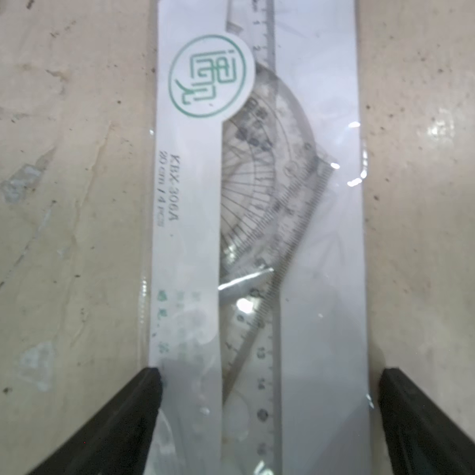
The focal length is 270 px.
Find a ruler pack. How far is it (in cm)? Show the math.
Pixel: (257, 347)
Edges: (152, 237), (362, 237)
Apparent size = 362 − 152 = 210 px
Real size ≈ 7.3 cm
Distance = focal length × real size ÷ apparent size = 270 × 7.3 ÷ 210 = 9.4 cm
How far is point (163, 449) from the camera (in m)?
0.085
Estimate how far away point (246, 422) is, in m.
0.085
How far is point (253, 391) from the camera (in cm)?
8.6
